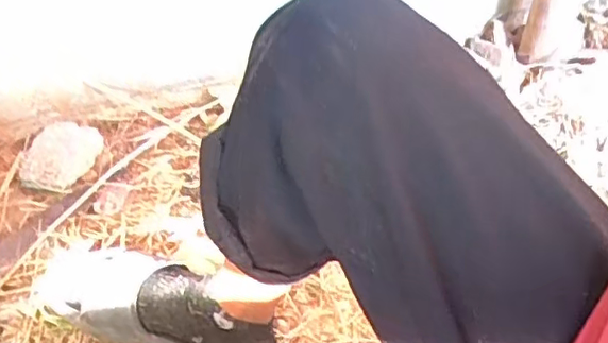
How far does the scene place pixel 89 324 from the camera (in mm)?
695

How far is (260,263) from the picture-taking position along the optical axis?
0.474 metres

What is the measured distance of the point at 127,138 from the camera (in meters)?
0.899

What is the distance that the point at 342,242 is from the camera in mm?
352

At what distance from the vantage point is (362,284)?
0.359 metres

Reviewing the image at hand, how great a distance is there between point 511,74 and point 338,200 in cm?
75.7

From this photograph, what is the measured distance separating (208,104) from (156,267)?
32.0cm

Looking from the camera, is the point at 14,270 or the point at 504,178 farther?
the point at 14,270

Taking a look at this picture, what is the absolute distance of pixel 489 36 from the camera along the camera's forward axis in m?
1.040

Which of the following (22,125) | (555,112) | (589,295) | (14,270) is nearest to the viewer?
(589,295)

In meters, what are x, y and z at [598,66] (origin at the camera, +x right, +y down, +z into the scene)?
(0.478, -0.171, 1.040)

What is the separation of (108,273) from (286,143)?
0.440 meters

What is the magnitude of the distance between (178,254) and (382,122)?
0.528 meters

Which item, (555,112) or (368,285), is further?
(555,112)

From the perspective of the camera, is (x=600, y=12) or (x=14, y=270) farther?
(x=600, y=12)

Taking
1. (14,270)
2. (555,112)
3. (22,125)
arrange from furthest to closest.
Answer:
(555,112)
(22,125)
(14,270)

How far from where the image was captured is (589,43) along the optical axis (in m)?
1.143

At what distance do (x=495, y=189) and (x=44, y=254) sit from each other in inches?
23.78

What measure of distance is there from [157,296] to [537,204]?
1.406 feet

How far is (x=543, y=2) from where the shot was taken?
42.86 inches

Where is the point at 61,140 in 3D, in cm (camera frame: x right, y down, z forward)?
(-32.6, -4.1, 86.7)

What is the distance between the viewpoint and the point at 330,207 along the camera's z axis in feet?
1.132

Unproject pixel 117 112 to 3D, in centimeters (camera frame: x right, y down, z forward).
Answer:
(-26.1, -8.3, 90.3)
